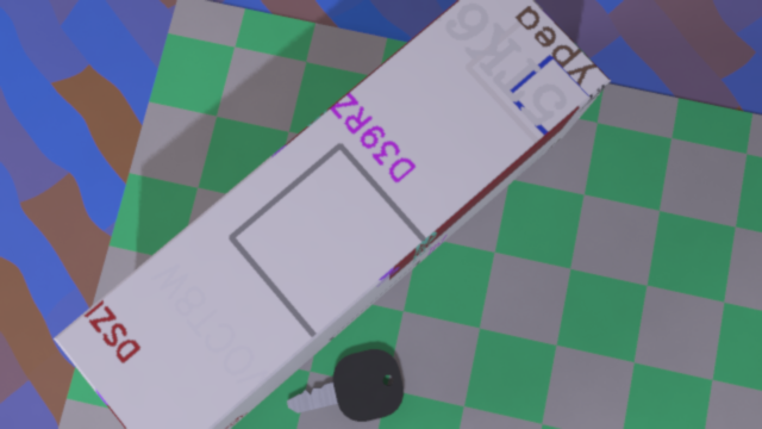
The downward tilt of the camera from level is 81 deg.
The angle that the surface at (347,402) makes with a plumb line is 90 deg.
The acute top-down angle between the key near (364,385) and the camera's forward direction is 81 deg.
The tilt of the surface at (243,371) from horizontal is 0 deg.
